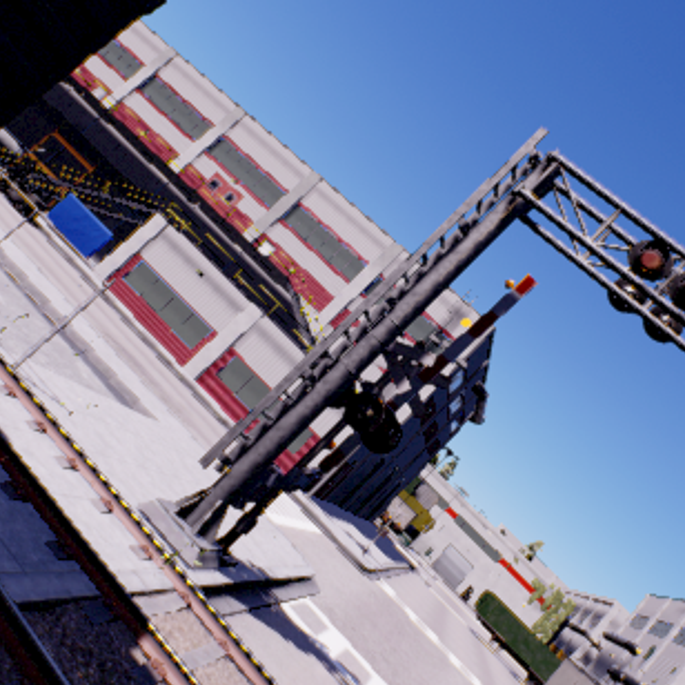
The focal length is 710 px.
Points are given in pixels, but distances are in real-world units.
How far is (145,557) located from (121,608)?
201cm

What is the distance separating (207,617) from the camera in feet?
31.5

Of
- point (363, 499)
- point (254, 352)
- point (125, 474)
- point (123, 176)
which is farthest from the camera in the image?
point (363, 499)

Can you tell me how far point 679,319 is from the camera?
10.9m

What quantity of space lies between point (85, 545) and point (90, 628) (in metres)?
1.00

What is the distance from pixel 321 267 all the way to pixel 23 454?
39.1 metres

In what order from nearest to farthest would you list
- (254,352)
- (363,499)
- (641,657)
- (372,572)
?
1. (372,572)
2. (254,352)
3. (363,499)
4. (641,657)

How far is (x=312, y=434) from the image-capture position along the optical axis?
36468 mm

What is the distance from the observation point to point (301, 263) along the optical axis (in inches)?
1891

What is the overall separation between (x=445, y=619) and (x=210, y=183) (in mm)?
34175

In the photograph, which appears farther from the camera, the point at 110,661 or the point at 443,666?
the point at 443,666

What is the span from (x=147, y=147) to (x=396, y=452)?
27.0m

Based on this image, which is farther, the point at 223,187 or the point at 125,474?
the point at 223,187

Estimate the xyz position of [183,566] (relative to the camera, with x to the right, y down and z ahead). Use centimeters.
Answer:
(-225, 320, 1081)

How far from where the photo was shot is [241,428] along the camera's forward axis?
11.6m

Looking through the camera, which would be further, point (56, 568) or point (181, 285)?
point (181, 285)

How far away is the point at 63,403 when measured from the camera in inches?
491

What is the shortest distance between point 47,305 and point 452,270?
13119 millimetres

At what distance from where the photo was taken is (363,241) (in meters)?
47.8

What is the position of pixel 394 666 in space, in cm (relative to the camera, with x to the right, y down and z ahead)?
(151, 863, 1957)

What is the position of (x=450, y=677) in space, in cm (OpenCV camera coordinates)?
(414, 1232, 2680)

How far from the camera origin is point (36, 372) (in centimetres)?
1308

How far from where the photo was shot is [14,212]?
35.6m
